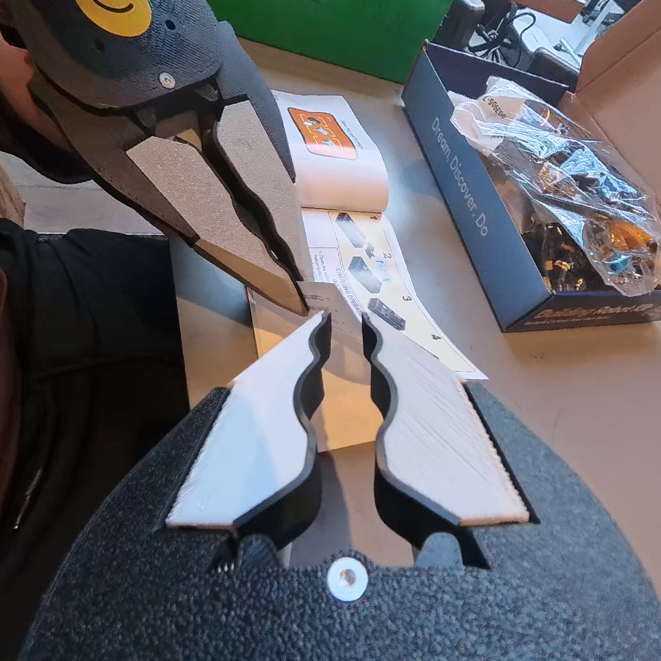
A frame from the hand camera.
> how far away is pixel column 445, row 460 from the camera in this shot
~72 mm.
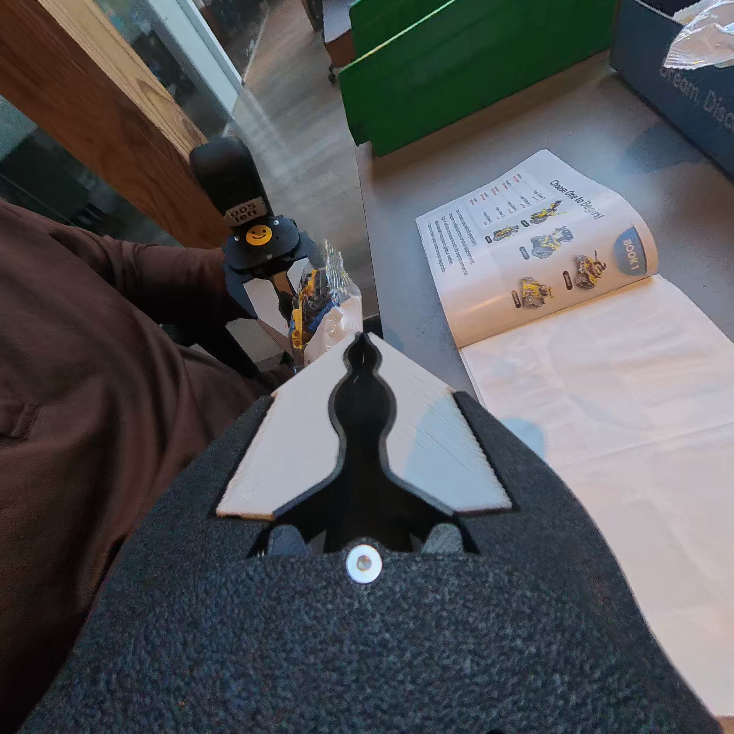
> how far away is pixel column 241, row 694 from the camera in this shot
~39 mm.
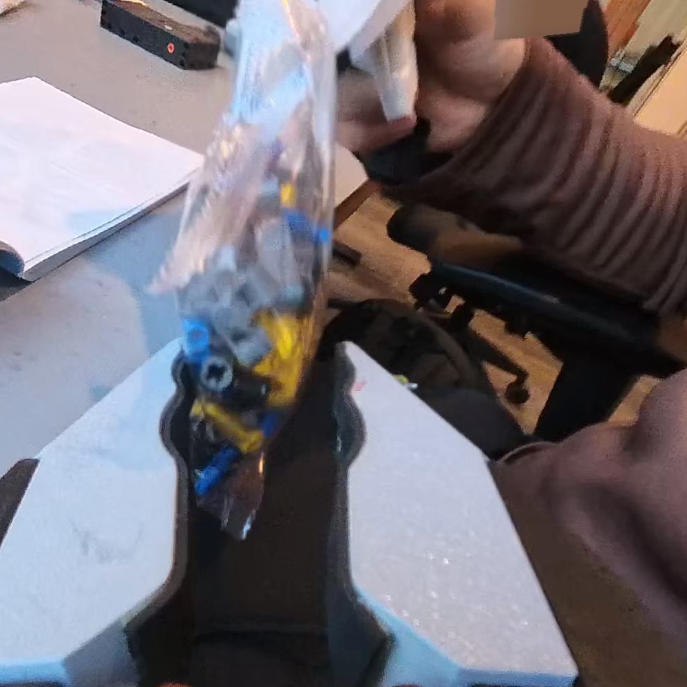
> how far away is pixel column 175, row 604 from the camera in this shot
~65 mm.
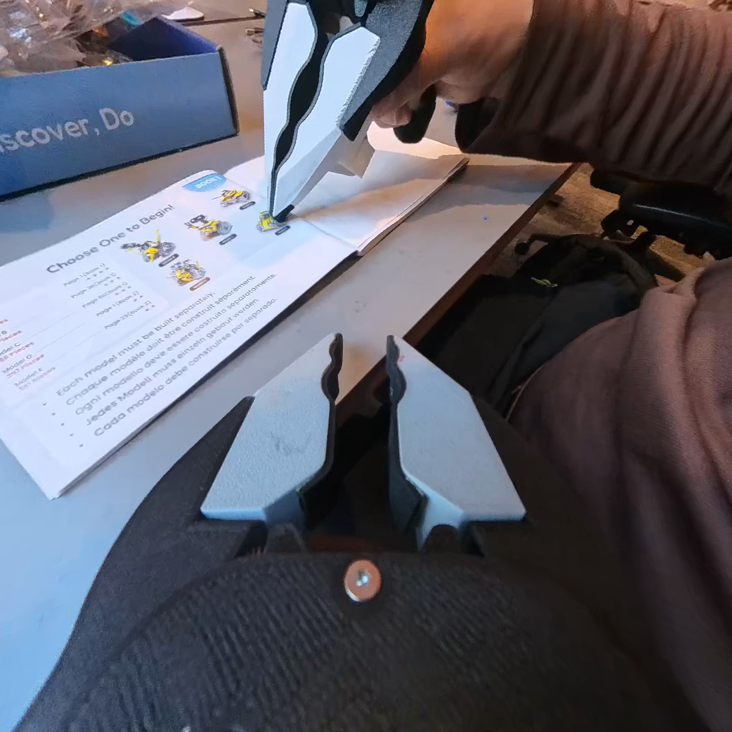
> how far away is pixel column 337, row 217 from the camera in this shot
~223 mm.
